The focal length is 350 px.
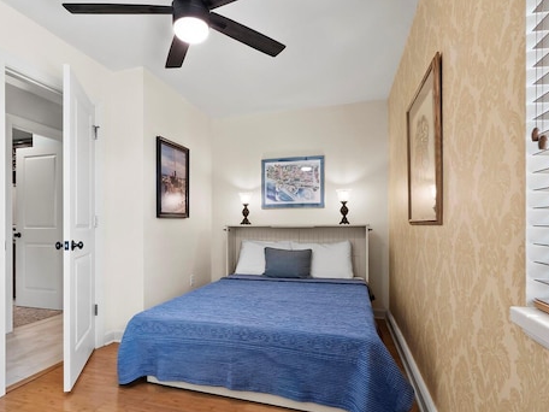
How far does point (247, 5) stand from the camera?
2273mm

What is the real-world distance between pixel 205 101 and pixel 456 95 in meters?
2.96

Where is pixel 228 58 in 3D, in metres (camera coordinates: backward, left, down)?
(-2.97, 0.40, -1.23)

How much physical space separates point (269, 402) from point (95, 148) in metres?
2.44

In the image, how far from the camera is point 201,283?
4.14m

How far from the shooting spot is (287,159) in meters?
4.31

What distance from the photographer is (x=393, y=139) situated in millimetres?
3759

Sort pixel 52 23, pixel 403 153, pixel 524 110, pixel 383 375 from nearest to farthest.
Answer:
pixel 524 110, pixel 383 375, pixel 52 23, pixel 403 153

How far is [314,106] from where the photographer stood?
4.27m

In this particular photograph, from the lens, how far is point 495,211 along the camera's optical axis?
1159 mm

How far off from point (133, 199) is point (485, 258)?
8.86ft

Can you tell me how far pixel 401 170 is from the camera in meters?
3.14

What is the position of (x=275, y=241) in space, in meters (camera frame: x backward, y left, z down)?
(-4.16, 0.01, 0.43)

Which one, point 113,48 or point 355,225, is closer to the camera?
point 113,48

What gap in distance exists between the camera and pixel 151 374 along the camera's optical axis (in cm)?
213

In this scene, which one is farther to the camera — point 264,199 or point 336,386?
point 264,199

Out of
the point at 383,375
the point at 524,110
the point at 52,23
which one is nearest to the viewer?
the point at 524,110

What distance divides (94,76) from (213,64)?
41.2 inches

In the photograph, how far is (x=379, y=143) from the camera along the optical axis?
13.6 ft

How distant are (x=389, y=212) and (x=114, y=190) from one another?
2871 mm

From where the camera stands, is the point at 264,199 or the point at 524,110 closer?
the point at 524,110

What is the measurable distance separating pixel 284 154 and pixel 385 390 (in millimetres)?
3021

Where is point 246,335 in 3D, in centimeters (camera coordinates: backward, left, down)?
(-202, 17, 76)
